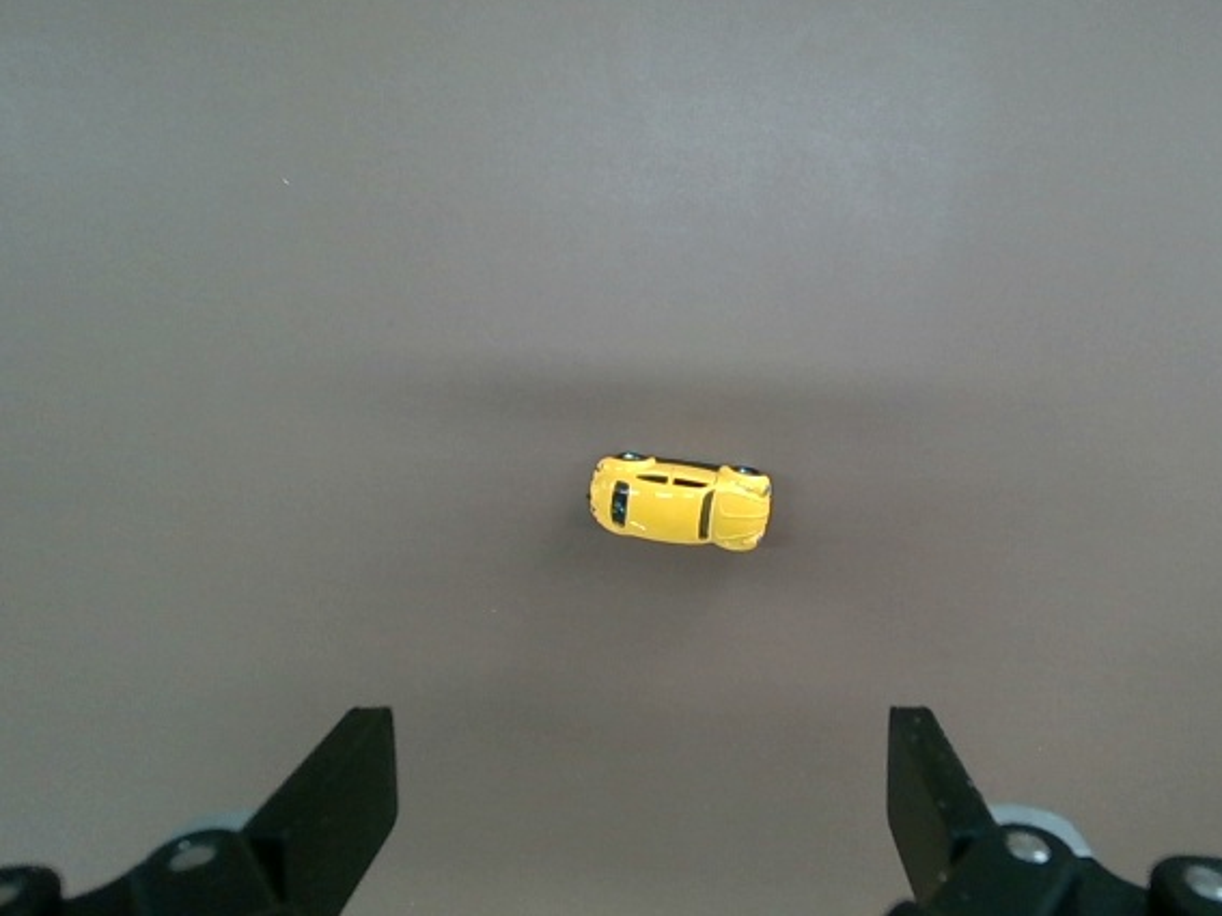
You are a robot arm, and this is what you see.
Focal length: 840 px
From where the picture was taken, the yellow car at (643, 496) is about 0.470m away.
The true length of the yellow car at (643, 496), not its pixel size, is 0.105m.
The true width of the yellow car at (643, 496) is 0.046m.
